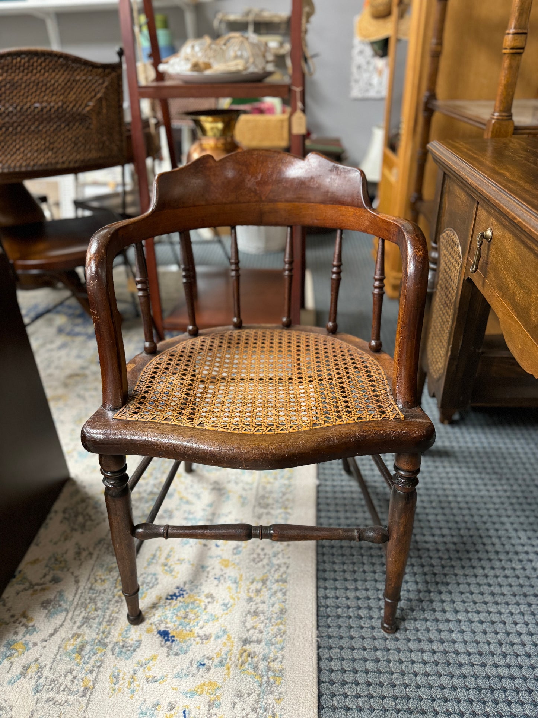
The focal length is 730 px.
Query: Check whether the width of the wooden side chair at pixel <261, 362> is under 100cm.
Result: yes
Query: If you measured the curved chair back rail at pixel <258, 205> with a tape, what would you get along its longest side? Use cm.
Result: 63cm
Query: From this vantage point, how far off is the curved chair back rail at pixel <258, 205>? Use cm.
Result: 143cm
